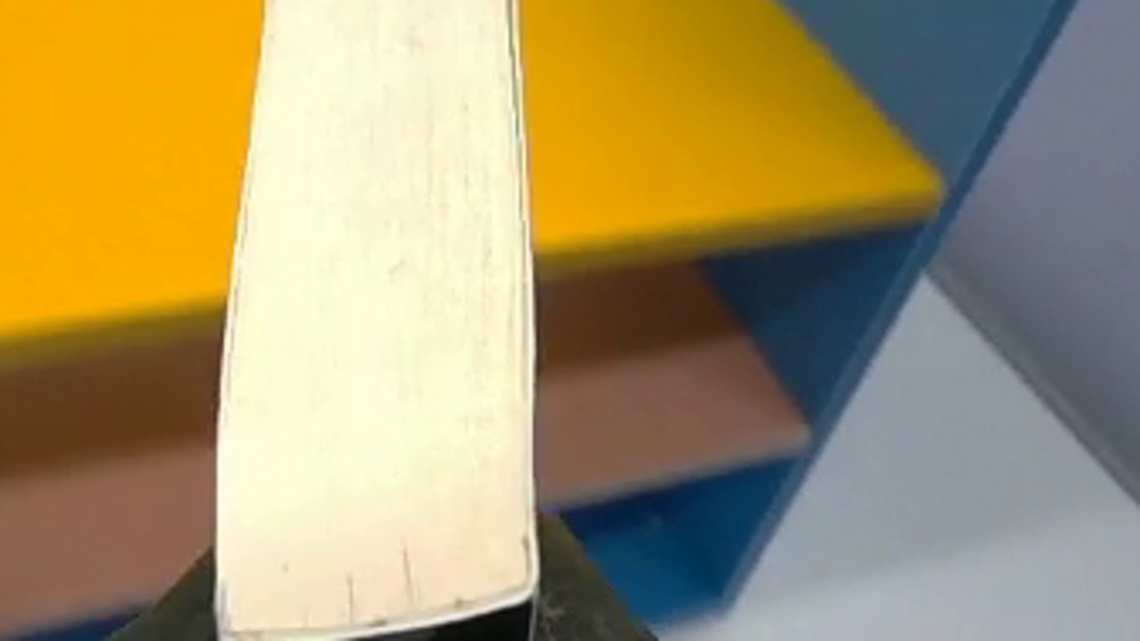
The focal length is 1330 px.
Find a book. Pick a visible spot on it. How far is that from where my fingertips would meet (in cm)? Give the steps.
Where the fingertips would meet: at (408, 533), depth: about 14.9 cm
Book: at (378, 310), depth: about 11.5 cm
Ahead = object depth - fingertip depth = 11.5 - 14.9 = -3.4 cm
Right of the fingertips: about -0.1 cm
Down from the fingertips: about -2.3 cm
Straight-line distance = sqrt(ahead^2 + right^2 + down^2) = sqrt((-3.4)^2 + (-0.1)^2 + (-2.3)^2) = 4.1 cm
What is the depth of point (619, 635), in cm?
10.2
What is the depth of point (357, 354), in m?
0.113
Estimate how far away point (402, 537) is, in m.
0.107
